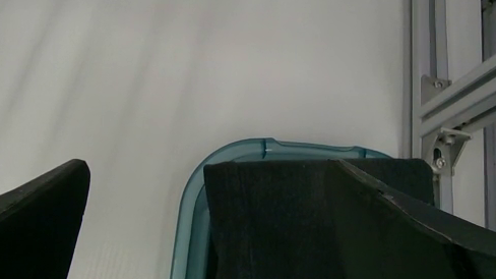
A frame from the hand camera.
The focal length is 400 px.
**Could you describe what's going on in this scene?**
A blue-green tray or bin with rounded corners sits on a pale surface, with something flat and black lying in it. Two dark gripper fingers reach in from the left and right sides. A metal frame with a bolted bracket stands along the right edge.

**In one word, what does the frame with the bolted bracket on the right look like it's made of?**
Metal

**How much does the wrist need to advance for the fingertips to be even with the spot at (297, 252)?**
4.4 centimeters

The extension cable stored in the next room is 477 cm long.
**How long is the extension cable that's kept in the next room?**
The extension cable is 477 cm long.

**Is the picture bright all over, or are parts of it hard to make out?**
The pale surface is easy to see, but the black areas are so dark that little detail shows in them.

